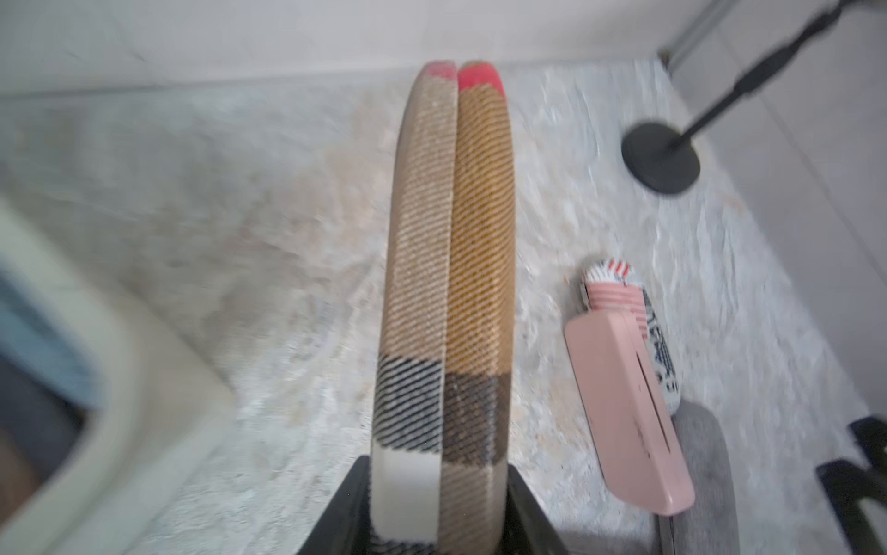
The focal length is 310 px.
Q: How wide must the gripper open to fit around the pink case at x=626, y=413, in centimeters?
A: 6.8 centimeters
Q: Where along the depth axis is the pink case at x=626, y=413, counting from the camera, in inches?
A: 10.5 inches
